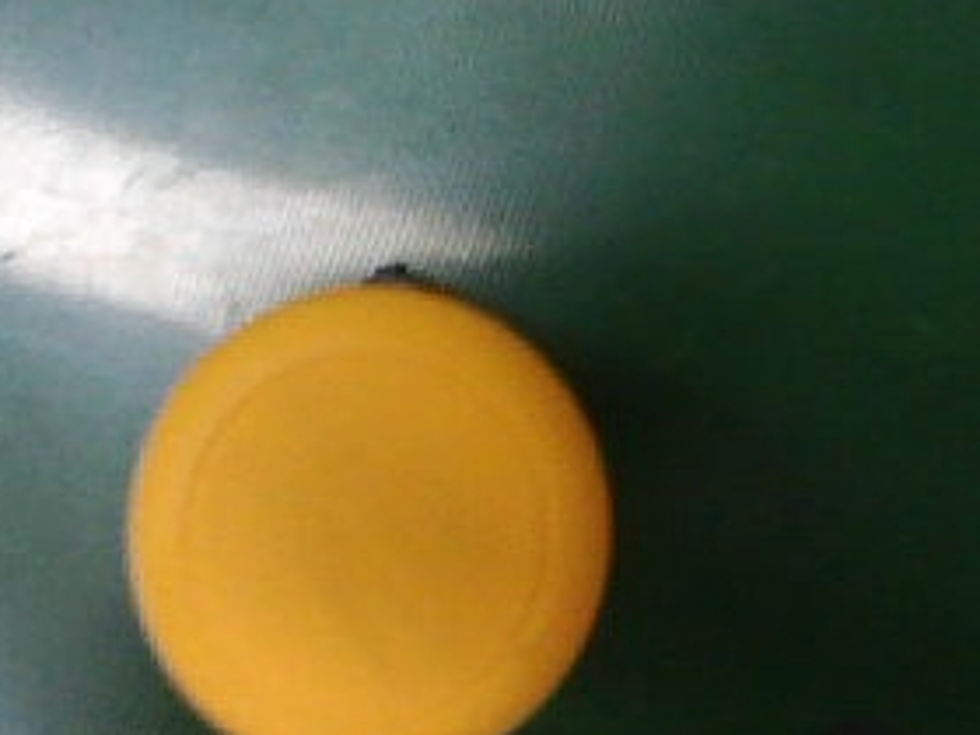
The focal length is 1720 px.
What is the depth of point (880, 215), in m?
0.198
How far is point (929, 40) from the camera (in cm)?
19.7
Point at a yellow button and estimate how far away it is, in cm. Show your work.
Location: (369, 491)
Opposite edges: (131, 532), (610, 532)
Apparent size = 610 - 131 = 479 px
Actual size ~ 4.1 cm
Distance from the camera = focal length * actual size / apparent size = 1720 * 4.1 / 479 = 14.7 cm
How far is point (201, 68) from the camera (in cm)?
20.5
